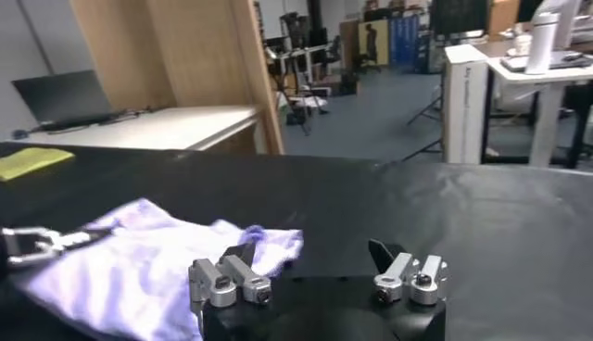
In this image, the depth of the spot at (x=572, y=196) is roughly 16.6 in.
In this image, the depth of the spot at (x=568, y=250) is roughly 13.2 in.
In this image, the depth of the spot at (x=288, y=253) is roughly 14.1 in.
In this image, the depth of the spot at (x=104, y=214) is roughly 21.7 in.
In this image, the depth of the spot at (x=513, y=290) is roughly 11.7 in.
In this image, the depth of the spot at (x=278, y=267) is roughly 13.7 in.
